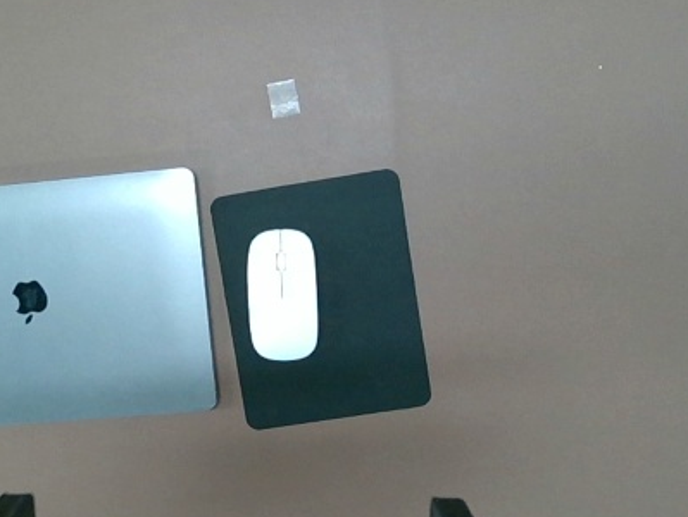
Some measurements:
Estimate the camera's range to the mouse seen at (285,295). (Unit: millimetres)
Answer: 565
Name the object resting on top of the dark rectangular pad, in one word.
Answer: Mouse
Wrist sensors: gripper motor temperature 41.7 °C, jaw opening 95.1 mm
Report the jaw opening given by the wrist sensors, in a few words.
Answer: 95.1 mm
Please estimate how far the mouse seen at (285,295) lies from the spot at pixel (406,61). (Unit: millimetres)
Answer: 221
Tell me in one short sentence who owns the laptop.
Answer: I can't tell who owns the laptop from this photo.
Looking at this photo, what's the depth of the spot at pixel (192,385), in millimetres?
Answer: 568
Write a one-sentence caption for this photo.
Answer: A silver laptop lies beside a white mouse on a dark mouse pad.
